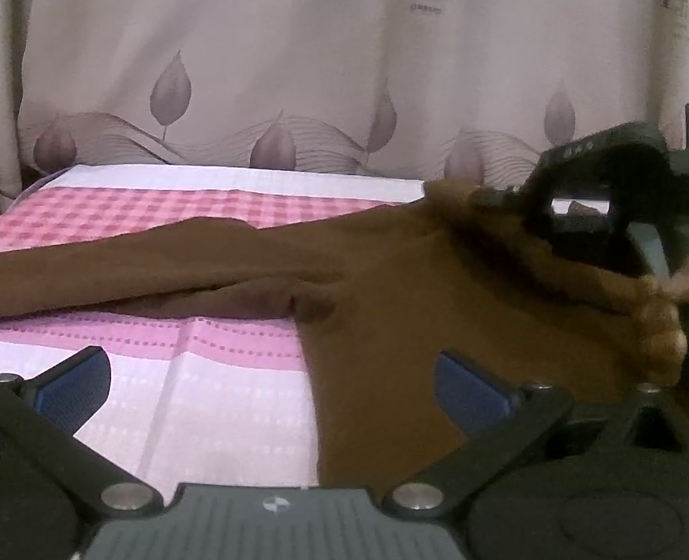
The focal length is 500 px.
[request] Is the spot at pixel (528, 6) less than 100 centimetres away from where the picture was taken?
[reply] Yes
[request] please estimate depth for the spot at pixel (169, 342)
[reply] The spot at pixel (169, 342) has a depth from the camera of 27.4 centimetres.
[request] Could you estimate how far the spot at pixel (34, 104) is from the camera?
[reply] The scene depth at the spot at pixel (34, 104) is 47.3 centimetres.
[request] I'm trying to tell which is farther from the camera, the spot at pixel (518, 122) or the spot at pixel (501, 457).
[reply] When the spot at pixel (518, 122) and the spot at pixel (501, 457) are compared by camera distance, the farther is the spot at pixel (518, 122).
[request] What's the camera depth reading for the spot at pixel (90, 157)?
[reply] The distance between the camera and the spot at pixel (90, 157) comes out to 55.7 centimetres.
